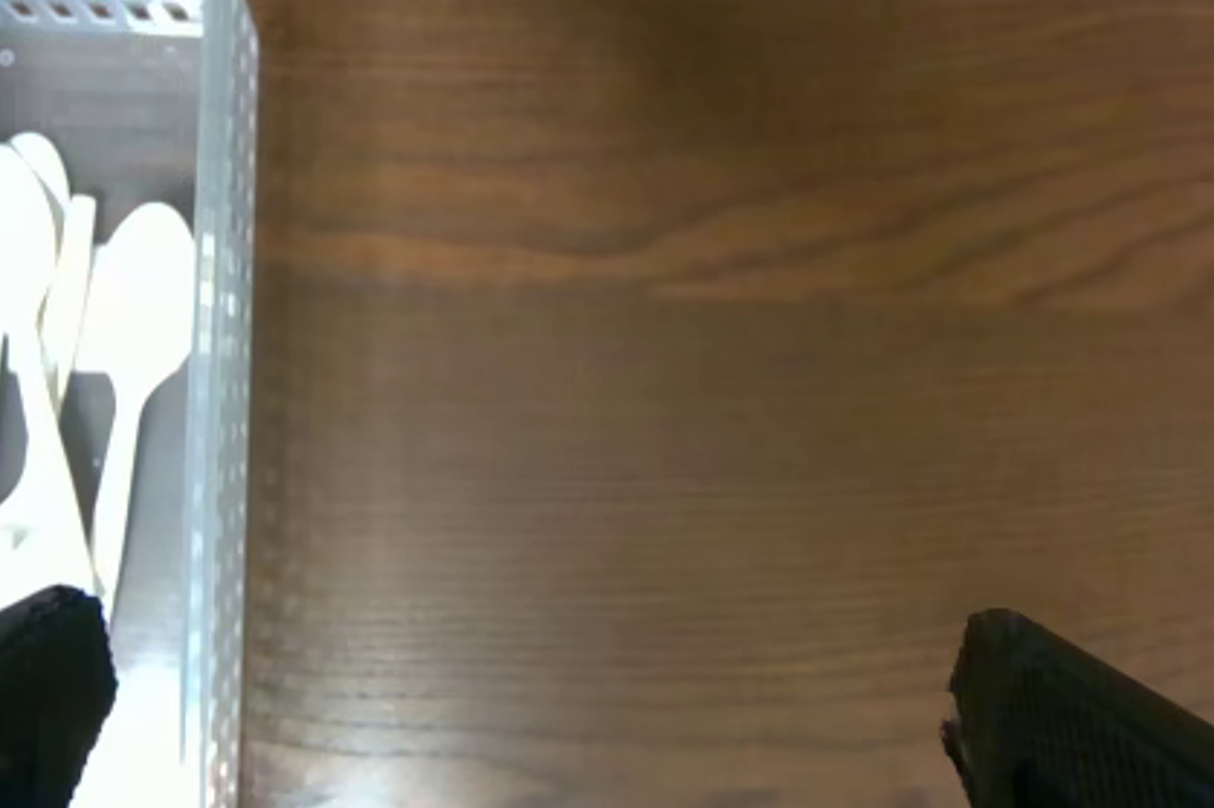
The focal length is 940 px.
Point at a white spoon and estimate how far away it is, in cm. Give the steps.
Location: (143, 291)
Edge pixels: (97, 574), (159, 203)
Size in pixels = √((159 − 97)² + (574 − 203)²) = 376 px
Actual size ≈ 13.2 cm
Distance = focal length × actual size ÷ size in pixels = 940 × 13.2 ÷ 376 = 33.0 cm
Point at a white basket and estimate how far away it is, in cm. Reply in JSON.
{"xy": [1, 1], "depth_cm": 31.9}
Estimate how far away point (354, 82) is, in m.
0.349
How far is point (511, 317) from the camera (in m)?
0.348
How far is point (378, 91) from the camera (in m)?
0.350
